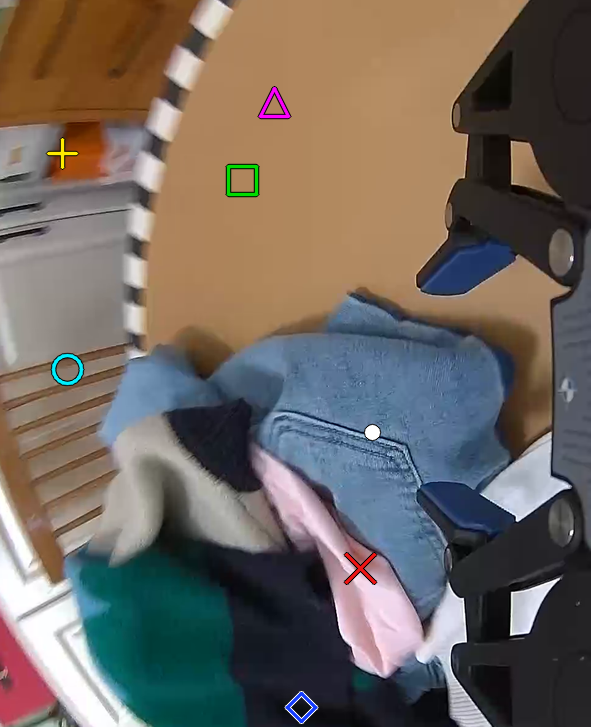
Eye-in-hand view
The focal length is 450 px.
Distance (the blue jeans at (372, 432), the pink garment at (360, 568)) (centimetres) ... 7
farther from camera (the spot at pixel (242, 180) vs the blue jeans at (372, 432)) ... spot at pixel (242, 180)
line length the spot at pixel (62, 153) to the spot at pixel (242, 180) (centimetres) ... 80
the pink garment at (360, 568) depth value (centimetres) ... 19
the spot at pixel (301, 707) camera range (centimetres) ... 23
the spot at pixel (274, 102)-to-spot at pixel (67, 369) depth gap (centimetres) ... 67
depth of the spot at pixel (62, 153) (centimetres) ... 82
